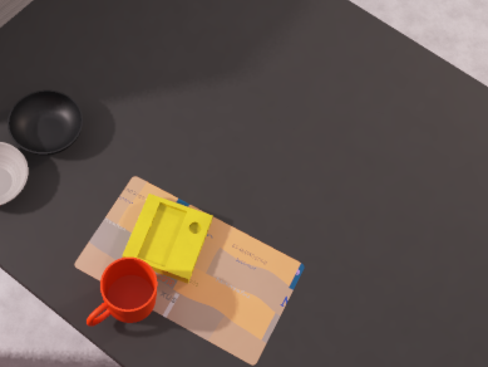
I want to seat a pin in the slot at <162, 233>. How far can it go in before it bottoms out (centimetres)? Around 1 centimeter.
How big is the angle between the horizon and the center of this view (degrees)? Around 63 degrees.
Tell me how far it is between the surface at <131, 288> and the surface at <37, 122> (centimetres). Around 37 centimeters.
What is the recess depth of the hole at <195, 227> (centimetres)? Around 1 centimeter.
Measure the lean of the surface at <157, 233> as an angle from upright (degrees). Around 89 degrees.
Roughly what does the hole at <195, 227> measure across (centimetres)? Around 2 centimeters.
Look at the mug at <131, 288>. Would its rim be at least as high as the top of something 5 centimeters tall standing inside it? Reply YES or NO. YES.
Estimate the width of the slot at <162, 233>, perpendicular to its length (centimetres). Around 5 centimeters.
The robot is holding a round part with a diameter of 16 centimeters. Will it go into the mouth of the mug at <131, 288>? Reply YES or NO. NO.
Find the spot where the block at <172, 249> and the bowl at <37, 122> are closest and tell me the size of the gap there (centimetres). Around 16 centimeters.
